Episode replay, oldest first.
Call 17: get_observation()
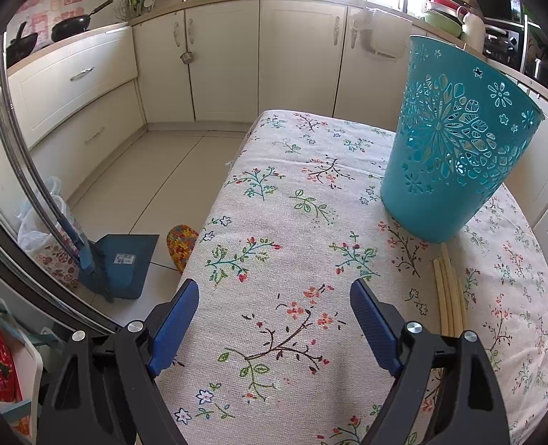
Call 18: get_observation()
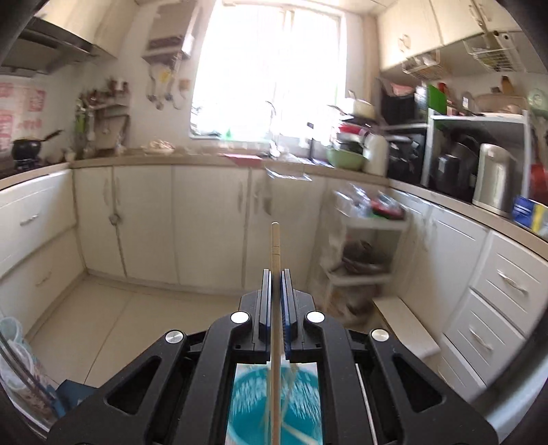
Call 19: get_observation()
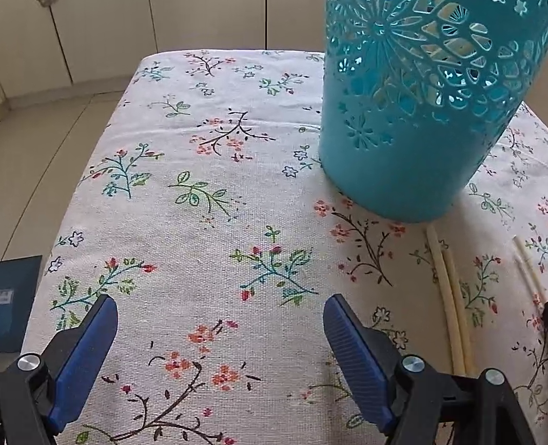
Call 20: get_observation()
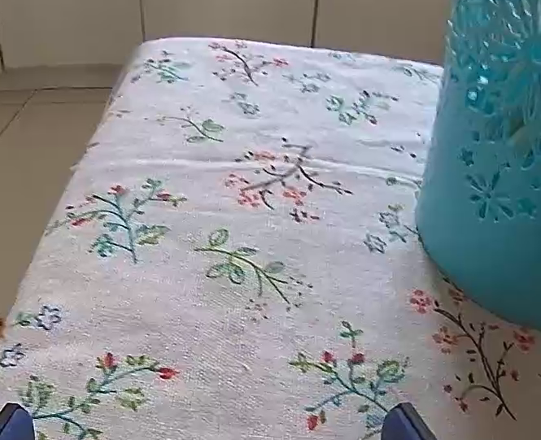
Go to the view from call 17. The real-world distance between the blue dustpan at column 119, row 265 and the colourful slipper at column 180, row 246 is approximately 27.6cm.
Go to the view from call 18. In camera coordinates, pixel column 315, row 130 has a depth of 126.2cm.
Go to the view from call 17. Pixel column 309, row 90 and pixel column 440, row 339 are 105.0cm apart.
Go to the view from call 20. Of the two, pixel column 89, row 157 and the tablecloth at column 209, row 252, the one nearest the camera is the tablecloth at column 209, row 252.
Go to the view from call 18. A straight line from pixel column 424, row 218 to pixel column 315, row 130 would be 86.7cm long.
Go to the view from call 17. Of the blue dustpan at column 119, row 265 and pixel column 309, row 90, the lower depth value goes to the blue dustpan at column 119, row 265.
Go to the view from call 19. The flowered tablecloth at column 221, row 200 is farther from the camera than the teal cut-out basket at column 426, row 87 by 6.2cm.
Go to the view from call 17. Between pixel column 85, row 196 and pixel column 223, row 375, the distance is 116.3cm.
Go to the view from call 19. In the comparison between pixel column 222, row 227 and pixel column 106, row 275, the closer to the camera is pixel column 106, row 275.
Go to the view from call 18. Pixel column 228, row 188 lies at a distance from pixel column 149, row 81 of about 114.9cm.
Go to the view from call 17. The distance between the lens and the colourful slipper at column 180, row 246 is 50.9cm.
